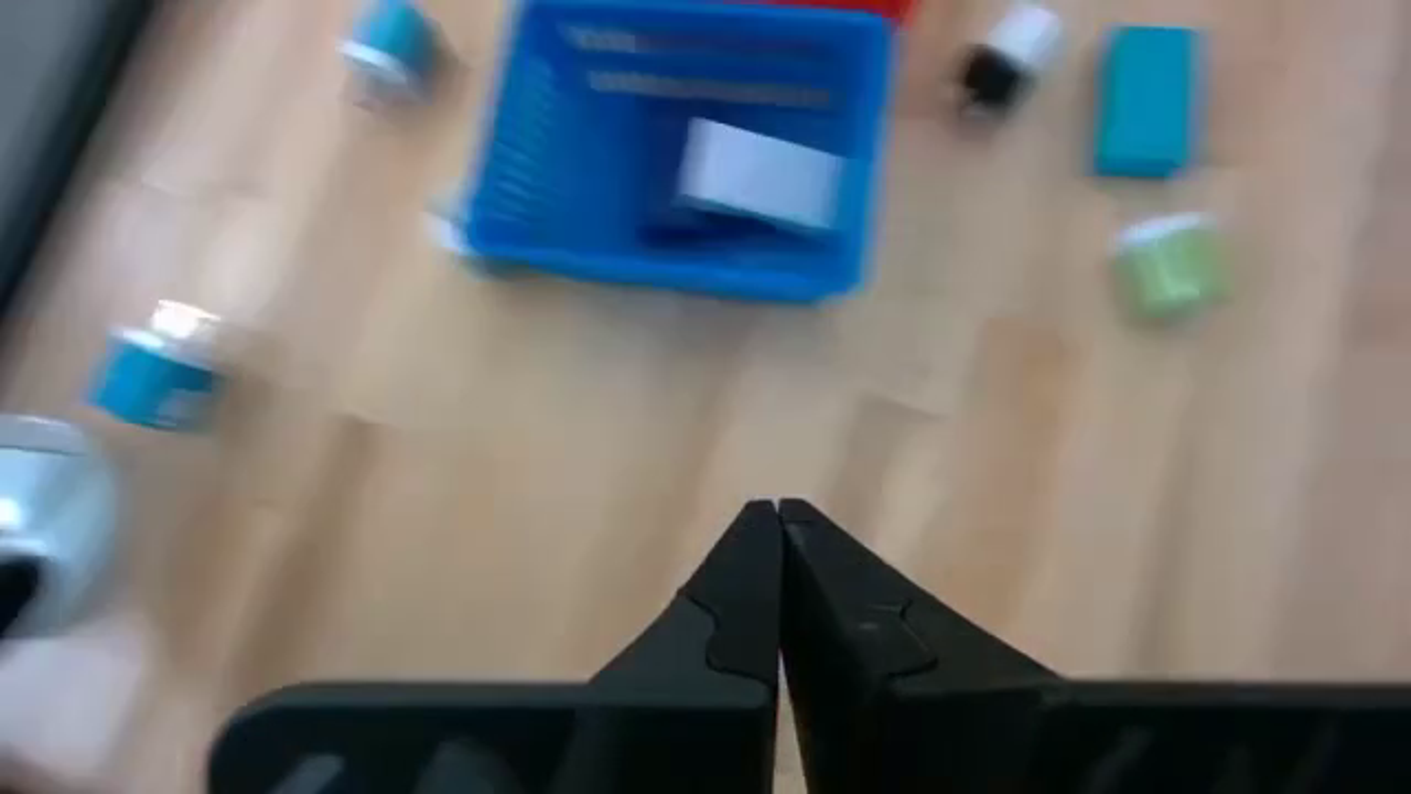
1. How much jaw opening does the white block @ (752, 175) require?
1.4 inches.
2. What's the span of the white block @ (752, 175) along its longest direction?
2.5 inches.
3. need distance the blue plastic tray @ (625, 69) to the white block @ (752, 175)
3.2 inches.
